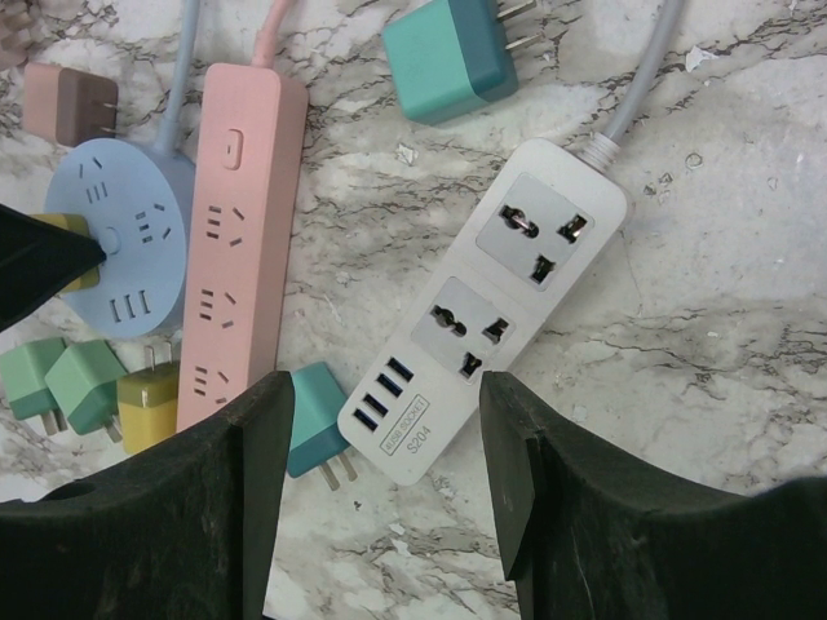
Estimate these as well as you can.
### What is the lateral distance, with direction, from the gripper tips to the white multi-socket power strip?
Right 3.5 cm

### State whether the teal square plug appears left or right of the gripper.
Right

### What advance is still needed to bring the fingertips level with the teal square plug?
Approximately 13.6 cm

